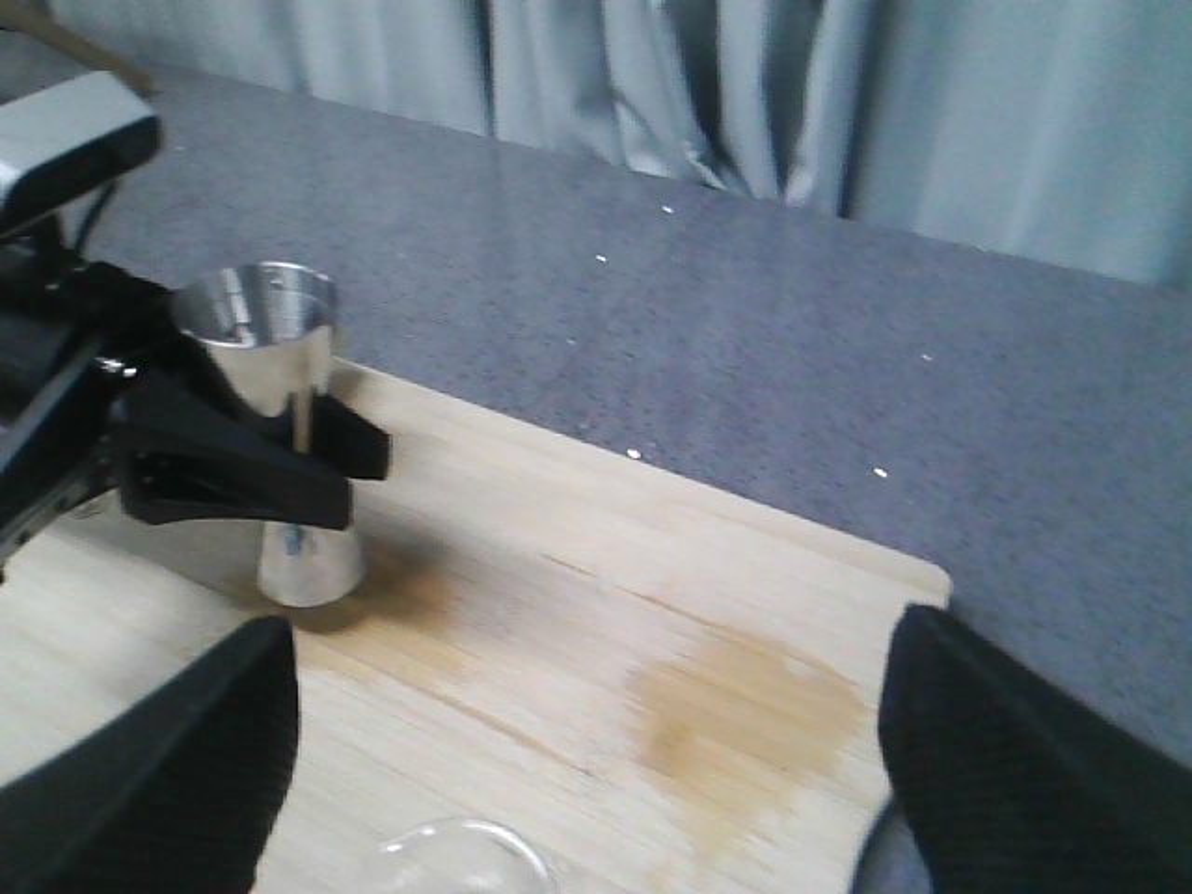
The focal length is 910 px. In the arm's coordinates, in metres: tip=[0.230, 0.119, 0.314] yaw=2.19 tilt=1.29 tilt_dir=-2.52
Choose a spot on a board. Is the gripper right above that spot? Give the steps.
Board: pixel (736, 699)
Going straight down, the gripper lands: below the image
Offset right in the image: about 0.044 m
Offset up in the image: about 0.125 m
Image right, in the arm's axes = (cos(yaw), sin(yaw)) = (cos(2.19), sin(2.19)) = (-0.580, 0.814)
Image up, in the arm's axes = (-sin(yaw), cos(yaw)) = (-0.814, -0.580)
Move = offset right * image right + offset up * image up = 0.044 * (-0.580, 0.814) + 0.125 * (-0.814, -0.580) = (-0.127, -0.037) m
Goal = tip + move = (0.230, 0.119) + (-0.127, -0.037) = (0.103, 0.082) m
Length of the move = sqrt((-0.127)^2 + (-0.037)^2) = 0.132 m
Lined up (within 0.02 m)? 0.132 >= 0.02, so no
